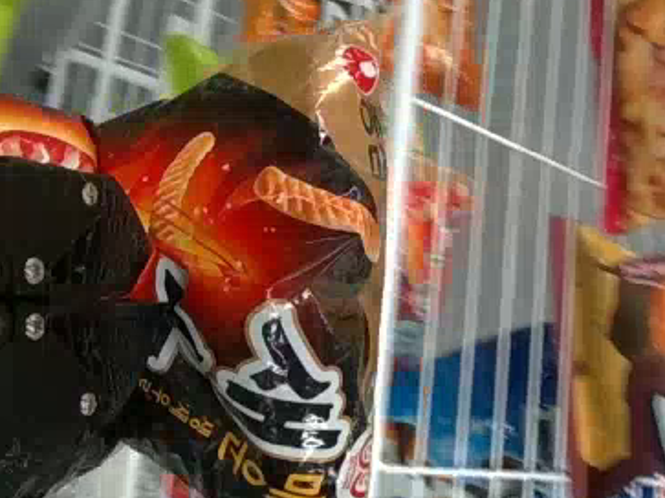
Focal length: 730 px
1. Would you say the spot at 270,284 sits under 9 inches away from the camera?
yes
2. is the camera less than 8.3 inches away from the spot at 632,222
no
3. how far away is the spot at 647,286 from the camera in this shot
13.4 inches
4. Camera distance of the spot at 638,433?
13.3 inches
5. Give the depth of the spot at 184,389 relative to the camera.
7.8 inches
